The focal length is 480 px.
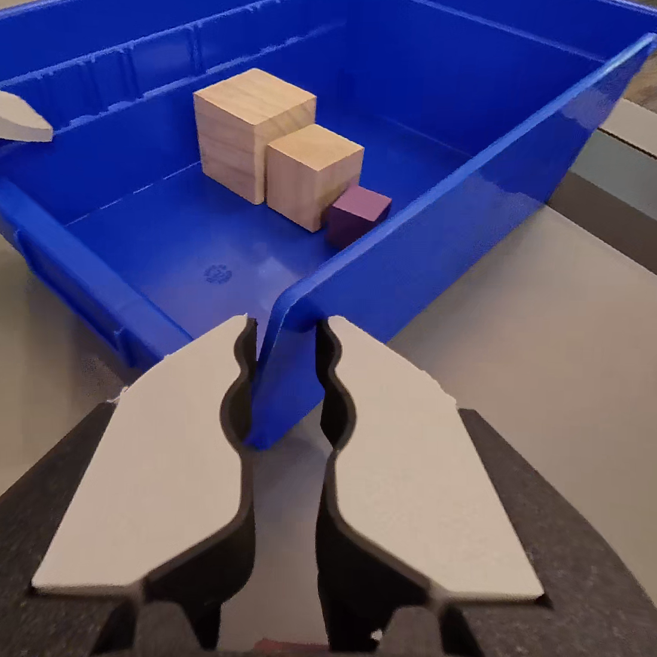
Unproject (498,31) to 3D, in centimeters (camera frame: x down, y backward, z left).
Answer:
(-17.2, -30.8, -9.6)

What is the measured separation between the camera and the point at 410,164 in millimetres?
340

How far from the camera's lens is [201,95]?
0.908 ft

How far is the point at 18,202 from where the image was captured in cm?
19.6

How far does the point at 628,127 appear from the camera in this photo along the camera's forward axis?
414mm

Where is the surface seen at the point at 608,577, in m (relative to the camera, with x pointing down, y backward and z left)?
(0.034, -0.066, -0.037)

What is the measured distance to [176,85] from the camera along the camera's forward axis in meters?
0.284

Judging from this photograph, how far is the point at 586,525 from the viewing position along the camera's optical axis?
2.90 inches

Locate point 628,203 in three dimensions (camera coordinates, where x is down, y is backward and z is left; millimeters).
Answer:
(-79, -344, -194)

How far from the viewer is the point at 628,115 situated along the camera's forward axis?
16.86 inches

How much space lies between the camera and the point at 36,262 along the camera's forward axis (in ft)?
0.657

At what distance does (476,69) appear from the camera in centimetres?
32.5

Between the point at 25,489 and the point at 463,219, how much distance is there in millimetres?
172
